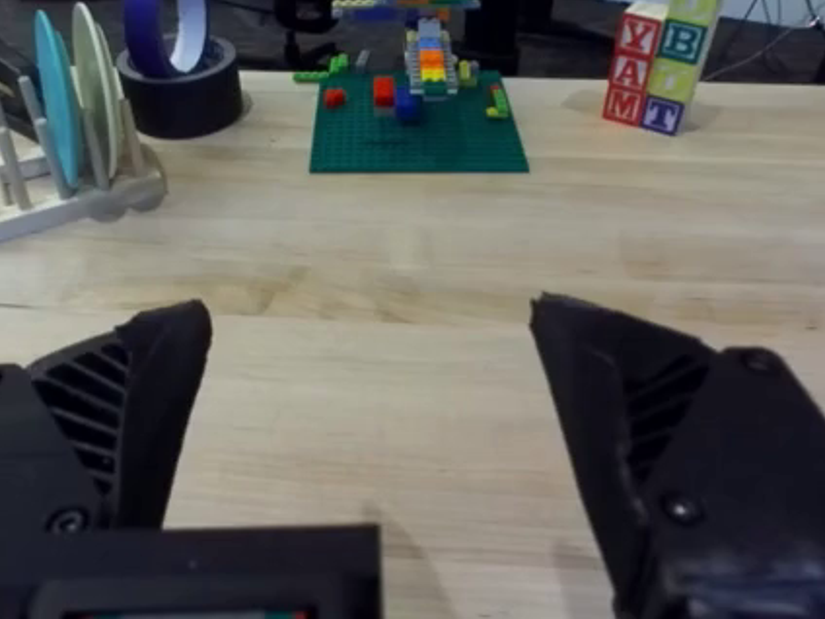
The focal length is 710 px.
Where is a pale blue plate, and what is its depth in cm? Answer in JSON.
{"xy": [61, 111], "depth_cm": 44.0}
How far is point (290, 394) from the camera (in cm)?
36.1
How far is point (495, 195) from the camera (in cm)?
49.3
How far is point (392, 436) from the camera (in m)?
0.340
